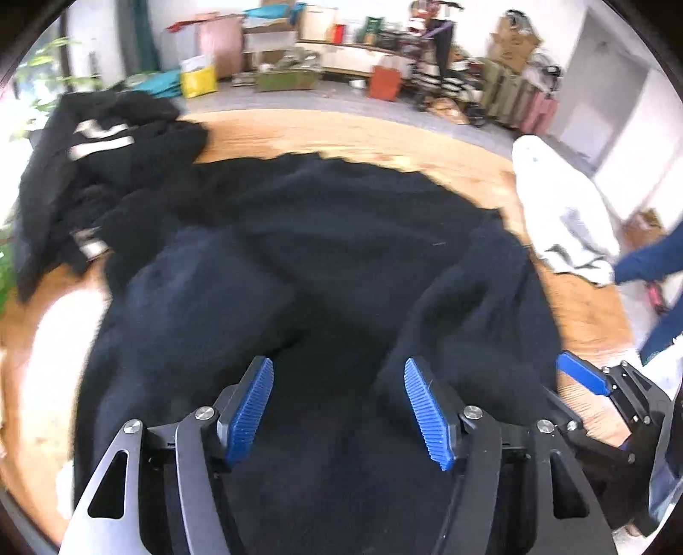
Report the depth value at the spot at <202, 192>. [cm] Number only.

22.9

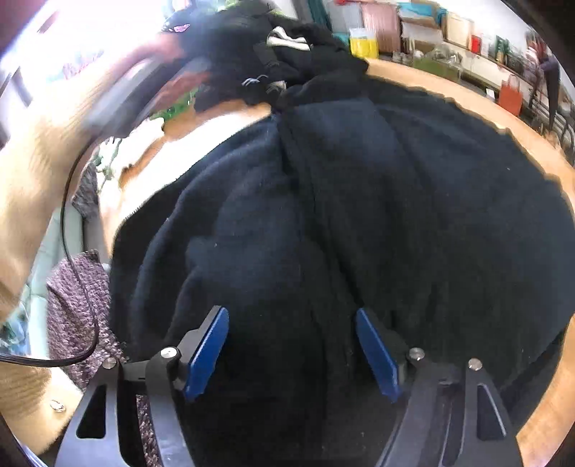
Report the depth value at the spot at <311, 278>. [cm] Number only.

13.3

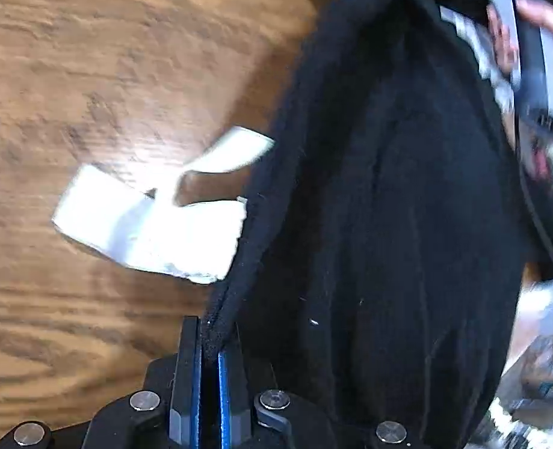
Report the depth value at the spot at <64, 145>. [cm] Number only.

11.8

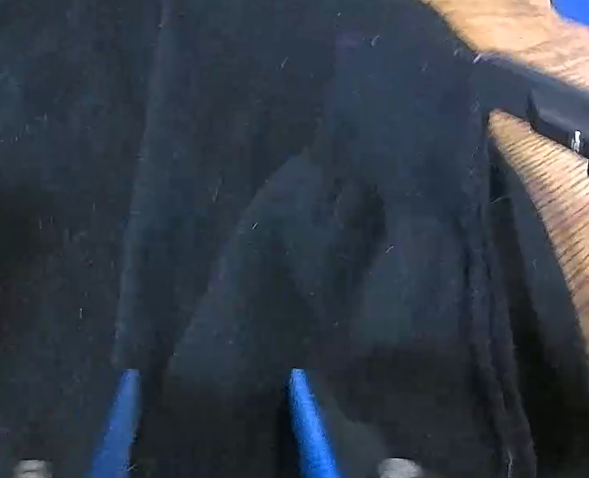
Report the depth value at the spot at <23, 72>. [cm] Number only.

15.8

